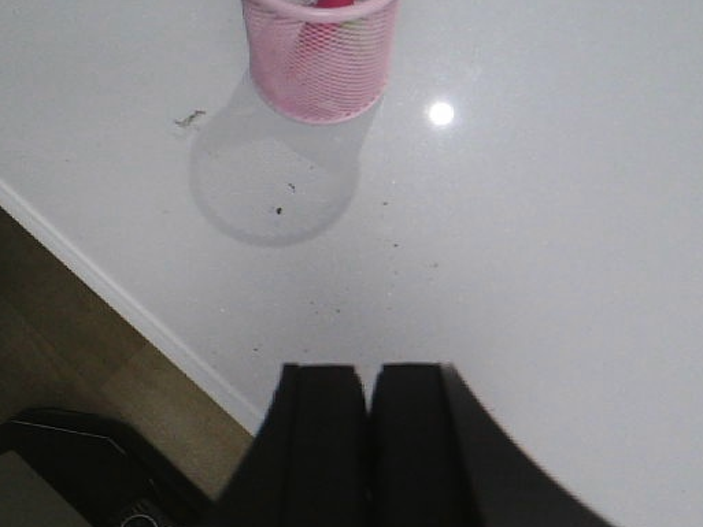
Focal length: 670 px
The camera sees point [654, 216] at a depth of 38 centimeters.
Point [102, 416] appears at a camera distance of 112 centimeters.
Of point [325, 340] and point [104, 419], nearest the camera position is point [325, 340].
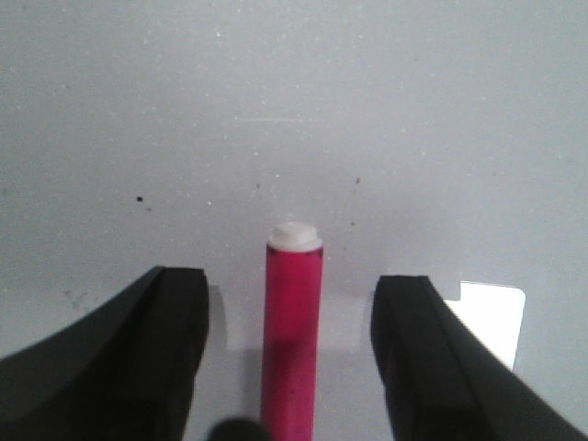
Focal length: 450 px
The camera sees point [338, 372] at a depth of 14 centimeters.
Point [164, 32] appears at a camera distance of 13 centimeters.
